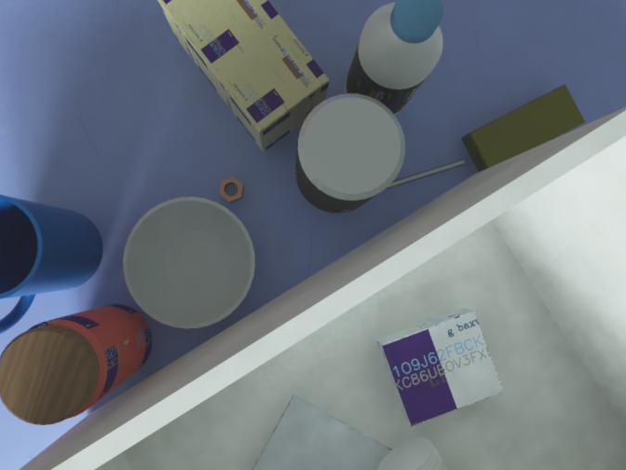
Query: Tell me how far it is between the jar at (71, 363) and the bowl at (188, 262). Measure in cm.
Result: 15.3 cm.
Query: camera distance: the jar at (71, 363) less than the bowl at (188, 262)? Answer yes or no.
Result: Yes.
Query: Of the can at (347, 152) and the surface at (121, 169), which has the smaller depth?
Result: The can at (347, 152).
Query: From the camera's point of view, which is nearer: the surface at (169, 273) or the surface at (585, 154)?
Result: The surface at (585, 154).
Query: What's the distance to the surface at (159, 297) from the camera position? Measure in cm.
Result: 43.3 cm.
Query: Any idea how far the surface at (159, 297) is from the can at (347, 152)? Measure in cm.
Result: 20.4 cm.
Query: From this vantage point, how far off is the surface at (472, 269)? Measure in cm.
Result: 46.2 cm.
